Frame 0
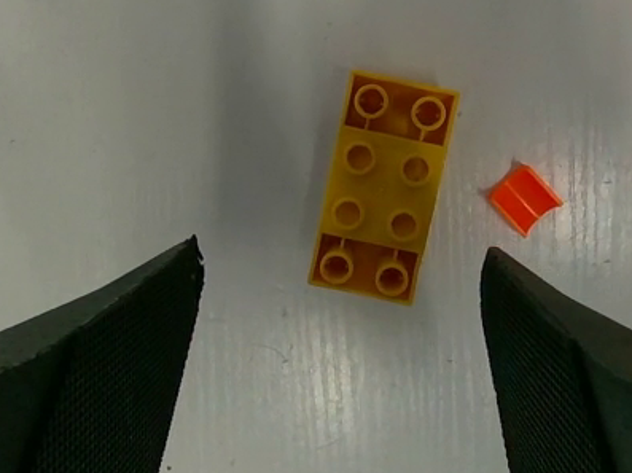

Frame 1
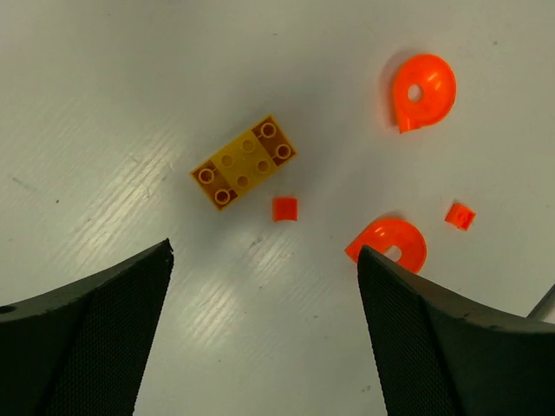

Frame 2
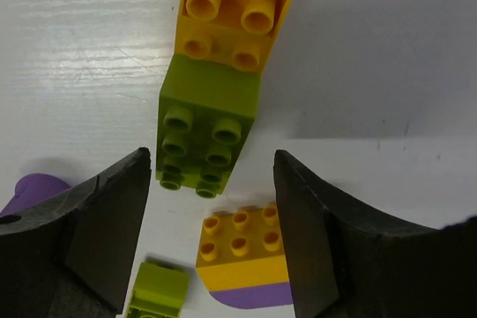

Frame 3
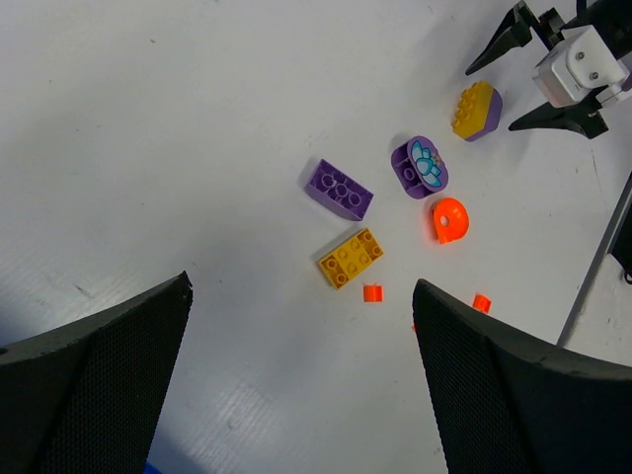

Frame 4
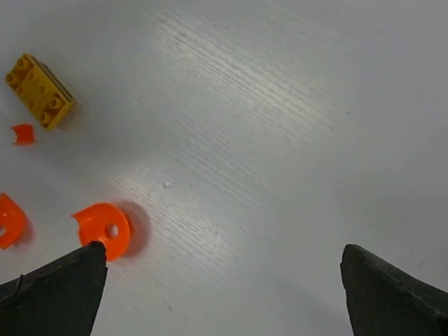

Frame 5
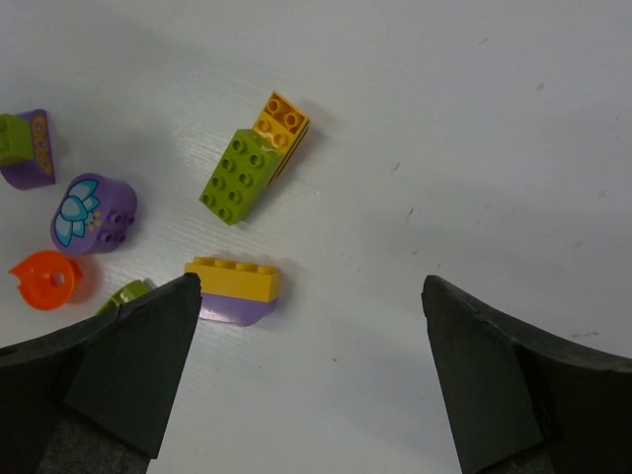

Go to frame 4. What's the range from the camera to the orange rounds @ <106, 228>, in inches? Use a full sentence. The orange rounds @ <106, 228> appears at a camera distance of 13.4 in.
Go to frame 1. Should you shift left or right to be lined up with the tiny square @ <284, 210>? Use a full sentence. Relative to my fingers, the tiny square @ <284, 210> is on my right.
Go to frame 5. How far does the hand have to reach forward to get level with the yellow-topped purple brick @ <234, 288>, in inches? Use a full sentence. In the gripper's forward direction, the gap from the tips to the yellow-topped purple brick @ <234, 288> measures 2.4 in.
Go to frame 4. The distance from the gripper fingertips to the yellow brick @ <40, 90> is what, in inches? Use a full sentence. The yellow brick @ <40, 90> is located 10.6 in from the end effector's fingertips.
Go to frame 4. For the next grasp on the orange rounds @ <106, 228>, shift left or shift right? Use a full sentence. Relative to the end effector, the orange rounds @ <106, 228> falls on the left.
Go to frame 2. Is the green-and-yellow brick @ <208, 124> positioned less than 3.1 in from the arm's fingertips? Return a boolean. true
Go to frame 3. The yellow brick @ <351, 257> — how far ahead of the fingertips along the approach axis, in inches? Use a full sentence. Measured along the approach axis, the fingertips are short of the yellow brick @ <351, 257> by 5.4 in.
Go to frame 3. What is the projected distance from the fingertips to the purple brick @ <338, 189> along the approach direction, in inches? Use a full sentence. The along-axis distance from the fingertips to the purple brick @ <338, 189> works out to 7.7 in.
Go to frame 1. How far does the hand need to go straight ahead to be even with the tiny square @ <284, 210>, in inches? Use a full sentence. Projected onto the approach axis, the distance from the fingertips to the tiny square @ <284, 210> comes to 2.8 in.
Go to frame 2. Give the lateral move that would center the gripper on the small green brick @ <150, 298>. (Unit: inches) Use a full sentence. Measured left/right from the fingertips, the small green brick @ <150, 298> sits 1.5 in to the left.
